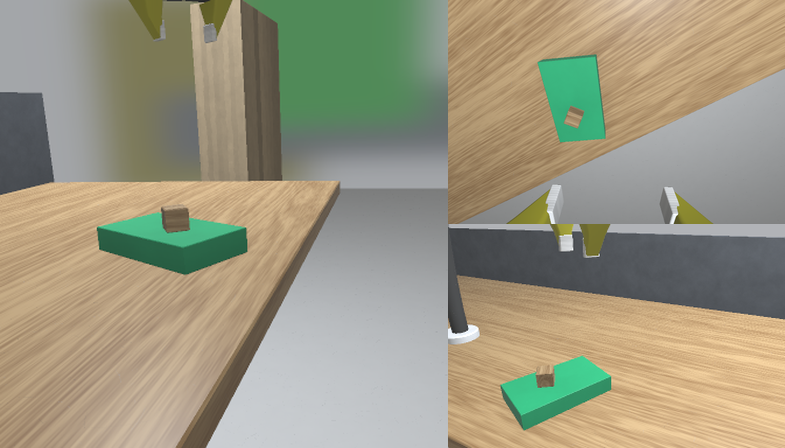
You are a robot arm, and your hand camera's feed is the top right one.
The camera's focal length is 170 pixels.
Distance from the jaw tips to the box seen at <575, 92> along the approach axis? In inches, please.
9.0 inches
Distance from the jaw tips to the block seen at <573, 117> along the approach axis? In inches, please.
7.9 inches
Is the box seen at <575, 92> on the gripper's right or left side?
left
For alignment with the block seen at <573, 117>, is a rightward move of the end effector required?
no
